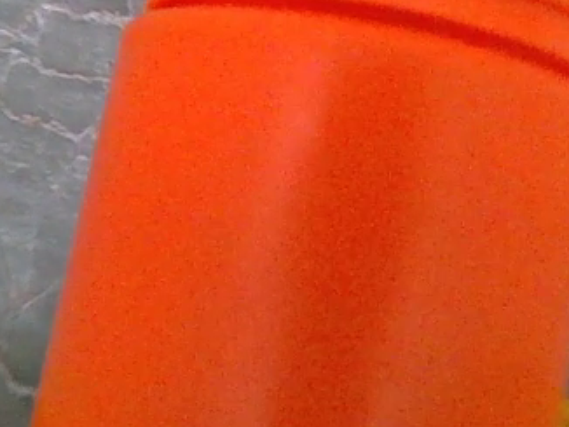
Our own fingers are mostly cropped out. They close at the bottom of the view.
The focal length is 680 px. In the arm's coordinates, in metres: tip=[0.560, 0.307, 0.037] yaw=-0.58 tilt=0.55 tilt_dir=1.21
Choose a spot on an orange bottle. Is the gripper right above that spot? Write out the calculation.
Orange bottle: at (304, 377)
Spot straight below the gripper: (219, 414)
Error right in the image ≈ 0.012 m
Error up in the image ≈ 0.013 m
Image right, in the arm's axes = (cos(yaw), sin(yaw)) = (cos(-0.58), sin(-0.58)) = (0.836, -0.548)
Image up, in the arm's axes = (-sin(yaw), cos(yaw)) = (0.548, 0.836)
Move = error right × image right + error up × image up = 0.012 × (0.836, -0.548) + 0.013 × (0.548, 0.836) = (0.017, 0.004) m
Target = tip + move = (0.560, 0.307) + (0.017, 0.004) = (0.577, 0.311) m
Length of the move = √(0.017² + 0.004²) = 0.017 m
Lined up (within 0.02 m)? 0.017 < 0.02, so yes
